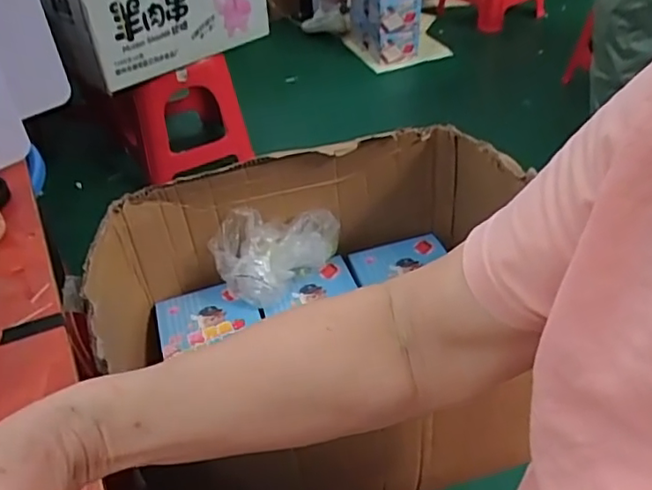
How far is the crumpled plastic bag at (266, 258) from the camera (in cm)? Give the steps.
Opposite edges: (208, 244), (338, 244)
True size ≈ 19.1 cm
Size in the image = 338 - 208 = 130 px
Focal length ≈ 590 px
Distance from the camera = focal length * true size / size in the image = 590 * 19.1 / 130 = 86.7 cm
